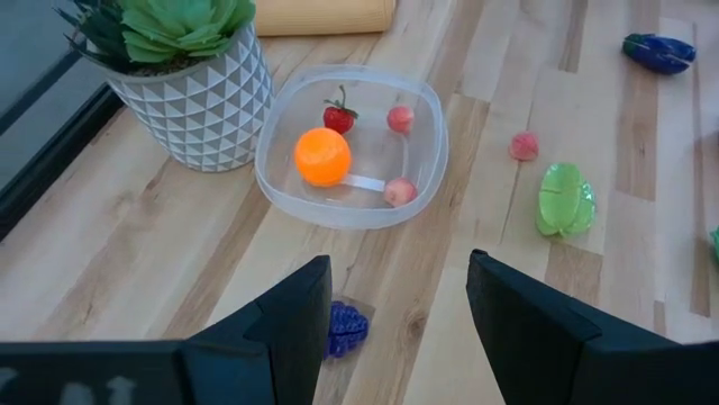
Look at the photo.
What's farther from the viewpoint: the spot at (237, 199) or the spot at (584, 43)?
spot at (584, 43)
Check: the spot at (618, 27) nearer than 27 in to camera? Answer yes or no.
yes
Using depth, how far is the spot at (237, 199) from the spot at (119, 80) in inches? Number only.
5.5
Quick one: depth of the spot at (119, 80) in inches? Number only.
10.8
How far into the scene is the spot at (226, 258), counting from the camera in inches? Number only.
13.3
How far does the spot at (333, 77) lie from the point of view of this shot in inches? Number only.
14.8
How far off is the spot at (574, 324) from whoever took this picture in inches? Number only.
2.5
